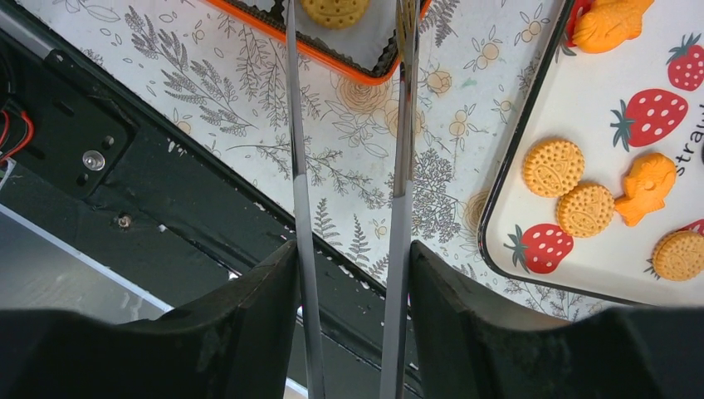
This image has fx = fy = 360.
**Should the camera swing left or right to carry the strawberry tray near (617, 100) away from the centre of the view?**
left

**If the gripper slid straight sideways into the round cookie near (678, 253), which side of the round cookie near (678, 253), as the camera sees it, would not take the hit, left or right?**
right

